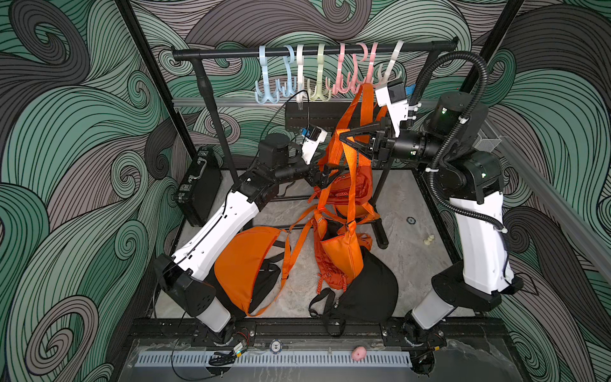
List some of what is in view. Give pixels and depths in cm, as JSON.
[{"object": "white slotted cable duct", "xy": [383, 358], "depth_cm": 71.3}, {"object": "pink small object", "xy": [358, 354], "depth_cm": 69.5}]
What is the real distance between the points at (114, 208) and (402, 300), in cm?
99.9
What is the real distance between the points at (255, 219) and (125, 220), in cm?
46.9
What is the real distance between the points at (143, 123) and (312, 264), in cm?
82.5
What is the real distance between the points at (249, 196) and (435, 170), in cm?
35.1
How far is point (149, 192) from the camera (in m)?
0.868
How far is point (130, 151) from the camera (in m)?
0.775
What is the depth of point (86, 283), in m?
0.613
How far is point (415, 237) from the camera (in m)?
0.985
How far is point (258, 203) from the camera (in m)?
0.503
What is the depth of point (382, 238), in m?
0.956
